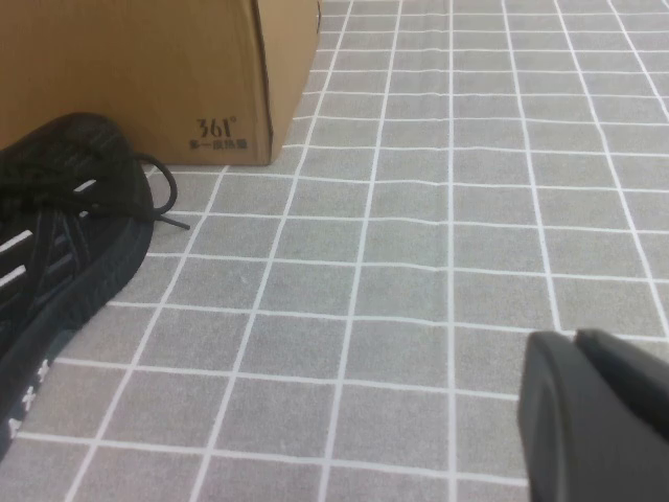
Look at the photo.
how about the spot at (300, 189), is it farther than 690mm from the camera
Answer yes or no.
No.
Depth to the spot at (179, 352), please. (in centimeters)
Approximately 29.3cm.
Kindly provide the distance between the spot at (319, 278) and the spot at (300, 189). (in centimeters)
Approximately 8.2cm.
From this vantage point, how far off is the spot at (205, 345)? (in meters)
Approximately 0.296m.
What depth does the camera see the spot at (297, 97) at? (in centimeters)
Approximately 46.5cm.
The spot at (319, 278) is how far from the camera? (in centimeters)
Approximately 32.6cm.
